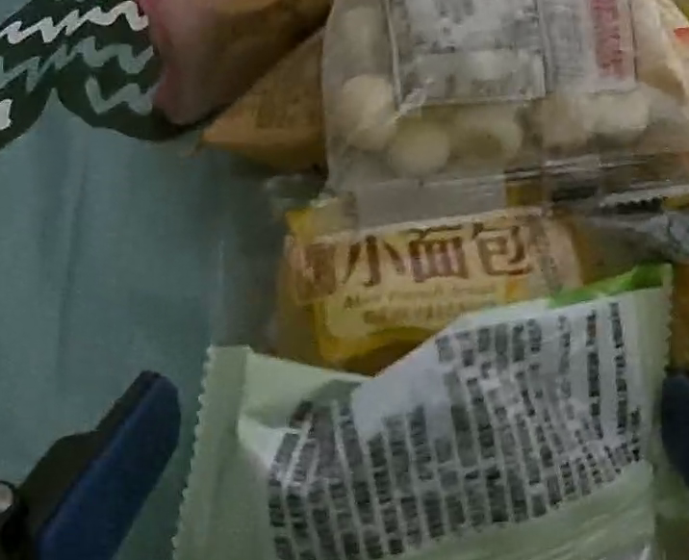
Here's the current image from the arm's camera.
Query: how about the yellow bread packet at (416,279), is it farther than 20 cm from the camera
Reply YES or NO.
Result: NO
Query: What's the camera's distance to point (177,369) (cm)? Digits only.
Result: 13.7
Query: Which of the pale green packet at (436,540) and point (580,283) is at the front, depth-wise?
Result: pale green packet at (436,540)
